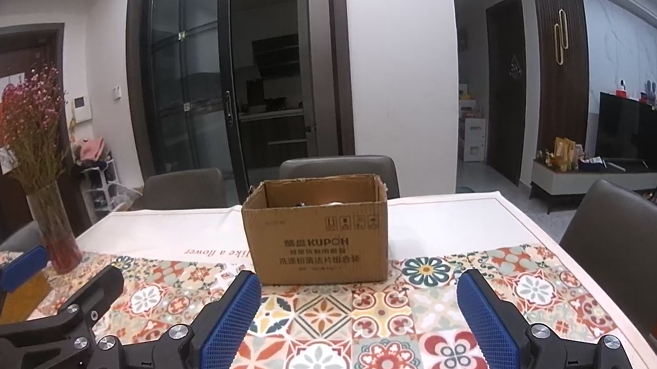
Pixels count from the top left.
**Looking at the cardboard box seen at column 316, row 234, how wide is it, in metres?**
Approximately 0.231 m

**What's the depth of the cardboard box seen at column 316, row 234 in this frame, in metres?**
Approximately 0.435 m

